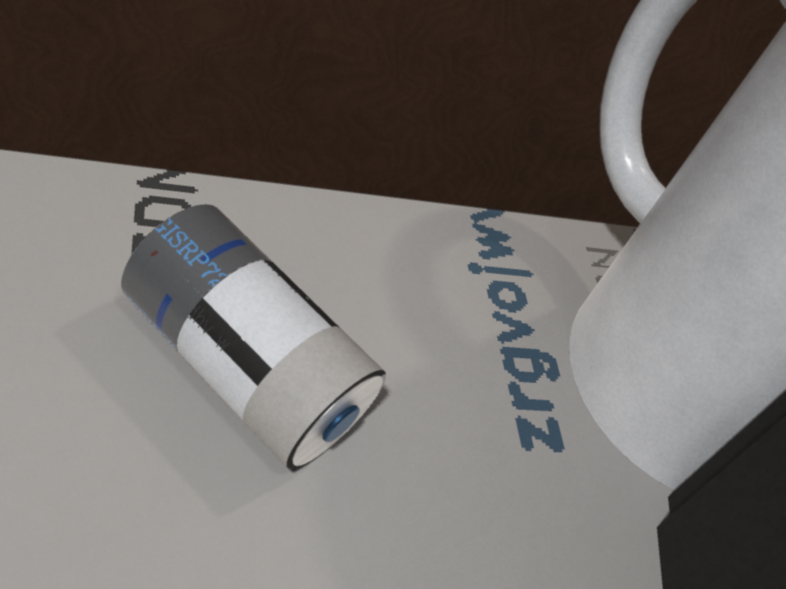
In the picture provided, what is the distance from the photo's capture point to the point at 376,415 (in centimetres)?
19.7

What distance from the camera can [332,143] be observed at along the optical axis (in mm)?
535

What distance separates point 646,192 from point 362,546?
0.109m

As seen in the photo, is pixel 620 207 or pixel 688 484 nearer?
pixel 688 484

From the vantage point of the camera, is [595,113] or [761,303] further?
[595,113]

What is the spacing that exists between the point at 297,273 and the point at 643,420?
0.275ft

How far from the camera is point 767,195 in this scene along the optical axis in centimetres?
16.2

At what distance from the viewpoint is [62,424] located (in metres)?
0.176

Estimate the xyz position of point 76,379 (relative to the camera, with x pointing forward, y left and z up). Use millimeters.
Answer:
(182, 62, -17)

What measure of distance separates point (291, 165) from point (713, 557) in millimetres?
408

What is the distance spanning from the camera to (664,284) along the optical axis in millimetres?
188

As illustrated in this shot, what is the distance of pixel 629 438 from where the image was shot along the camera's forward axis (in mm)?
206

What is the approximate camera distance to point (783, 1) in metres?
0.182

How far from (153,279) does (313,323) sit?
32mm

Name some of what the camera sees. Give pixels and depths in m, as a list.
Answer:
- battery (251, 333): 0.171 m

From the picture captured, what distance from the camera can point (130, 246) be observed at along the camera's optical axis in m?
0.206

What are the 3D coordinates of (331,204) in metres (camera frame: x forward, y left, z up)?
(0.232, 0.015, 0.023)

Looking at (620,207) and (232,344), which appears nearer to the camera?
(232,344)
